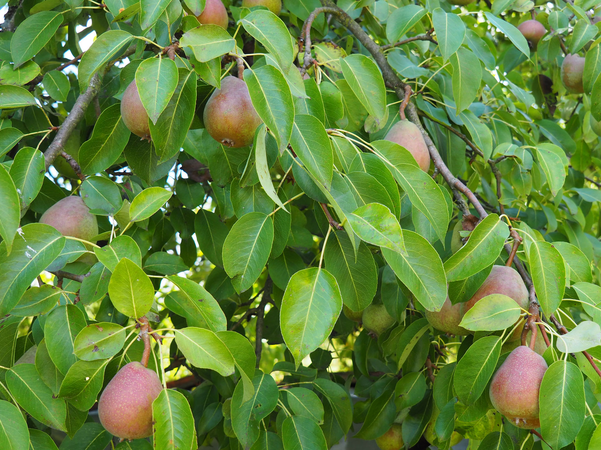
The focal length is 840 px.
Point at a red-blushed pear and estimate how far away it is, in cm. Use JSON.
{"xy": [519, 387], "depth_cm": 74.8}
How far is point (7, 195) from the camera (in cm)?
65.9
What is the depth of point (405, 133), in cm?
94.3
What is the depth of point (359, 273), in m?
0.821
